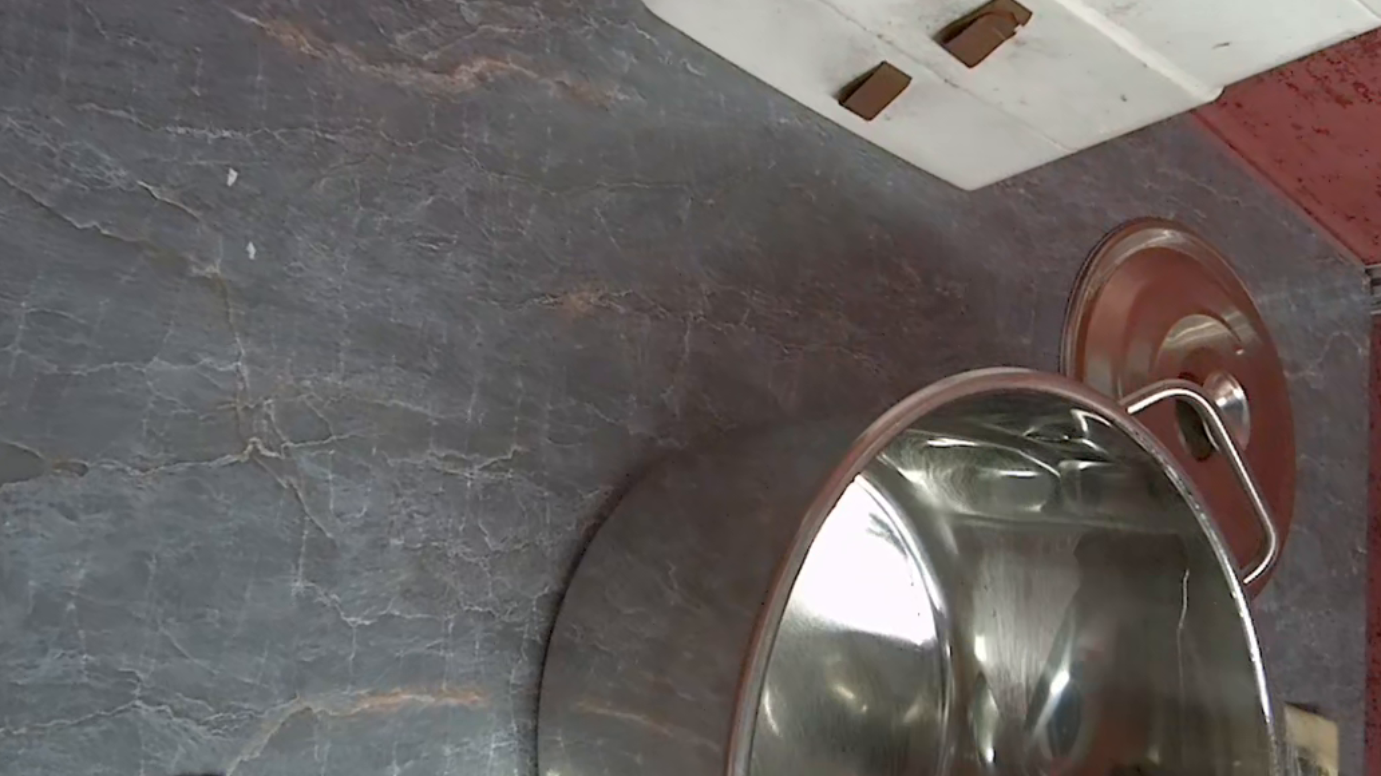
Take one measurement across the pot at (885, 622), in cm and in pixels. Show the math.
True size: about 29.8 cm
Opposite edges: (538, 739), (1273, 739)
Apparent size = 1273 - 538 = 735 px
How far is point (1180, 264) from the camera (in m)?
0.665
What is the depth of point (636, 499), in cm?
39.8
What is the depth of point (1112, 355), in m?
0.611
